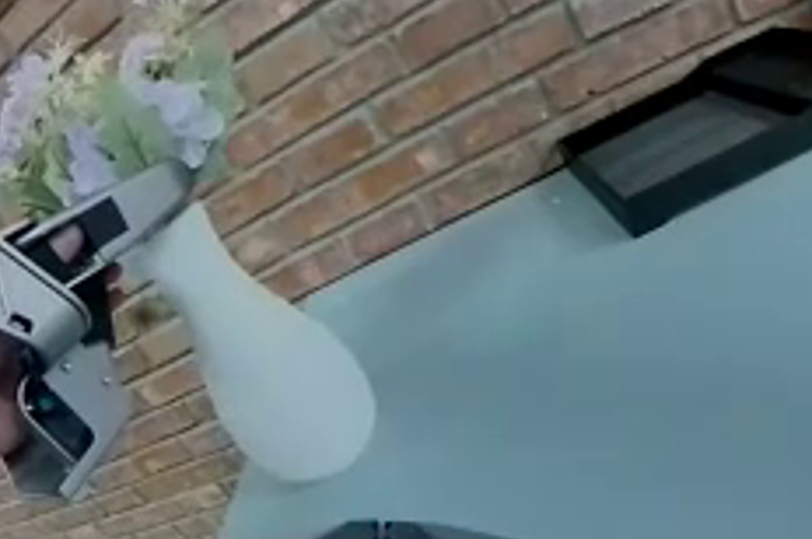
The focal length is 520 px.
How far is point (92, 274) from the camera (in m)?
0.246
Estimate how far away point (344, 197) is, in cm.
64.3
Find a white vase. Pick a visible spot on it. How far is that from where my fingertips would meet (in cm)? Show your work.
Where the fingertips would meet: at (358, 511), depth ≈ 10.7 cm
White vase: at (292, 390), depth ≈ 33.7 cm
Forward = object depth - fingertip depth = 33.7 - 10.7 = 23.0 cm
Right of the fingertips ≈ -5.8 cm
Down from the fingertips ≈ 3.0 cm
Straight-line distance = sqrt(forward^2 + right^2 + down^2) = sqrt(23.0^2 + (-5.8)^2 + 3.0^2) = 23.9 cm
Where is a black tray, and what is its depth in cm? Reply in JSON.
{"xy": [782, 92], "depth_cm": 41.7}
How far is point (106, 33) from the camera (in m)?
0.567
